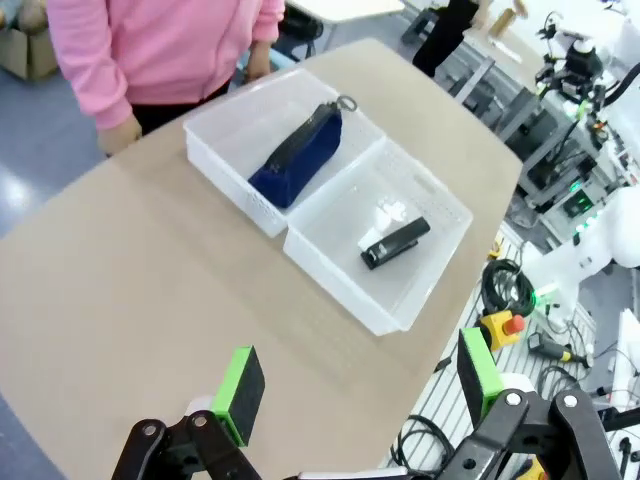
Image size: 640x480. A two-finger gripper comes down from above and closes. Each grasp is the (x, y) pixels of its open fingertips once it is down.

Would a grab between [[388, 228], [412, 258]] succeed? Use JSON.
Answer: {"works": true}

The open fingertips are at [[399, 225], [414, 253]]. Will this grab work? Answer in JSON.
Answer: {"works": true}

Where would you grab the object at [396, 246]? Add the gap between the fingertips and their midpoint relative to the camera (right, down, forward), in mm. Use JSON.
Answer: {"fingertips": [[386, 233], [404, 258]], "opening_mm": 53, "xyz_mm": [124, 1, 595]}

